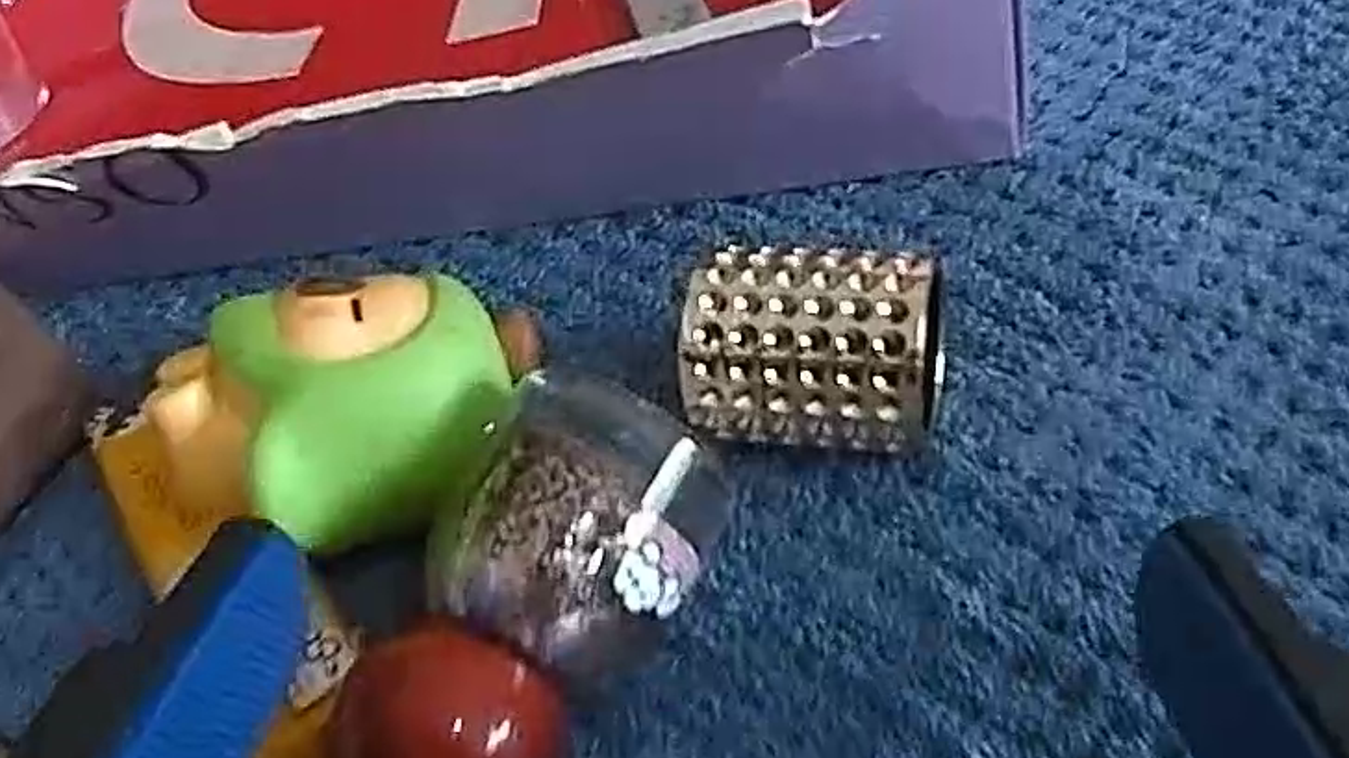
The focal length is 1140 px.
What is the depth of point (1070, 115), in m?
0.177
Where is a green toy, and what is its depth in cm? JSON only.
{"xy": [362, 417], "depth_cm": 12.7}
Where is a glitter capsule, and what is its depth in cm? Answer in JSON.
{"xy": [575, 529], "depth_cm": 11.7}
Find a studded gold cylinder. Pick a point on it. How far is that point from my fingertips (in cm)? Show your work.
Where the fingertips would meet: at (725, 532), depth ≈ 12.9 cm
Studded gold cylinder: at (806, 353), depth ≈ 13.0 cm
Ahead = object depth − fingertip depth = 13.0 − 12.9 = 0.1 cm
Right of the fingertips ≈ 0.9 cm
Down from the fingertips ≈ -2.1 cm
Distance = √(ahead² + right² + down²) = √(0.1² + 0.9² + (-2.1)²) = 2.3 cm
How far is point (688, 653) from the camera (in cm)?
12.8
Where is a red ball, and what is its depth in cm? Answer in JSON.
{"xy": [454, 723], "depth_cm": 10.8}
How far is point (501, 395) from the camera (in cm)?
13.7
